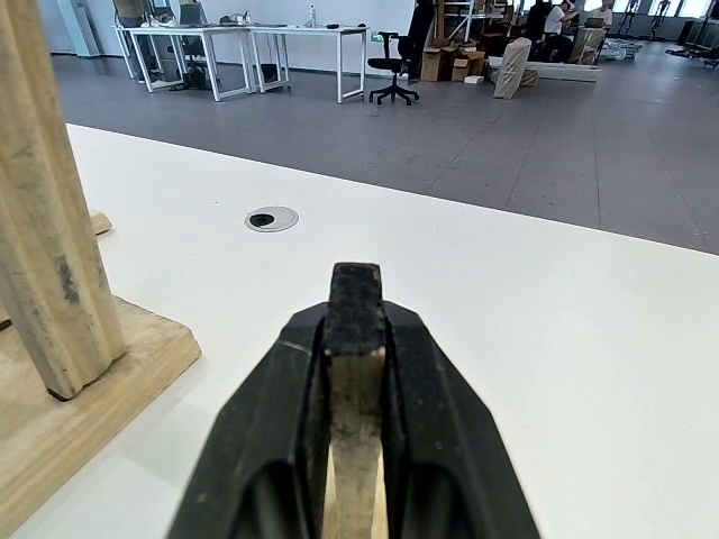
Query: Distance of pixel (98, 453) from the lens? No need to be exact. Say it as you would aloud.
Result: Seventeen centimetres
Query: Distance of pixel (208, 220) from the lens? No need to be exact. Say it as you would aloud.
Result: Thirty-seven centimetres
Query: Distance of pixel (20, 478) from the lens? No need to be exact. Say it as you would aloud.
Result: Fifteen centimetres
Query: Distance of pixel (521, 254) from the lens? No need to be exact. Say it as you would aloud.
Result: Thirty-two centimetres
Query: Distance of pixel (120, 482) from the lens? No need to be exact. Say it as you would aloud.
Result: Sixteen centimetres
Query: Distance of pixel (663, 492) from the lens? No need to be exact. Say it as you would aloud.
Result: Sixteen centimetres
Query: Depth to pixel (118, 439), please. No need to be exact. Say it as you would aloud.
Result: Eighteen centimetres
